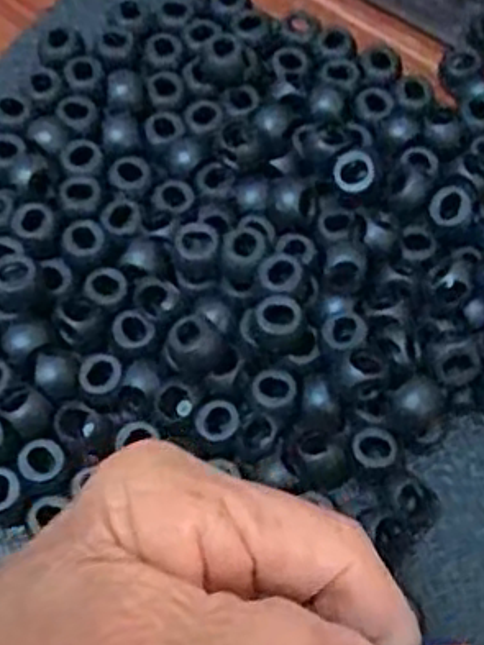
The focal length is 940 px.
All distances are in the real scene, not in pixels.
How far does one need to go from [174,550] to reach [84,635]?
2.3cm

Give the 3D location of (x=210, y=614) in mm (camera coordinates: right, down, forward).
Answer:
(-6, 53, 168)

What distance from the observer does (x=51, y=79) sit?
355 millimetres

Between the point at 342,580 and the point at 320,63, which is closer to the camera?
the point at 342,580

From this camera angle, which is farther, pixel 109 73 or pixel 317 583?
pixel 109 73

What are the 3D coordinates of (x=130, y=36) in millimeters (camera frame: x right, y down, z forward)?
(-41, -106, 366)

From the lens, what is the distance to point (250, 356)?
0.301m

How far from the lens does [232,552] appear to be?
182mm

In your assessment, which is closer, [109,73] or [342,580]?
[342,580]

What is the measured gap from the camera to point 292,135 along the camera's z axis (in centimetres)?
34.1

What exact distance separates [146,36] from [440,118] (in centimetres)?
11.4

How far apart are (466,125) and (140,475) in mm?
212

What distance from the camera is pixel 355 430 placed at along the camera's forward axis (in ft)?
0.949

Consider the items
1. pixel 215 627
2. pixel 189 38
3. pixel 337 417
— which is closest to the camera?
pixel 215 627

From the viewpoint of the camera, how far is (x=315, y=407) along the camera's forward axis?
0.291 metres

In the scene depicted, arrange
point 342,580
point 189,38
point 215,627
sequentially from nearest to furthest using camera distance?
1. point 215,627
2. point 342,580
3. point 189,38

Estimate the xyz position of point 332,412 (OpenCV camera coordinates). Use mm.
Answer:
(28, 28, 291)

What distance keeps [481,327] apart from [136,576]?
16.6cm

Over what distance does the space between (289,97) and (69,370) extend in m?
0.129

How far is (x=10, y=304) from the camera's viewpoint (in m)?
0.306

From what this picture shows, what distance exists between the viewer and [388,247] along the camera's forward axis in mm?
307

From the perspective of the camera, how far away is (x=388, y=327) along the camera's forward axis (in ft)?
0.971

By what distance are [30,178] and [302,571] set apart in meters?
0.197
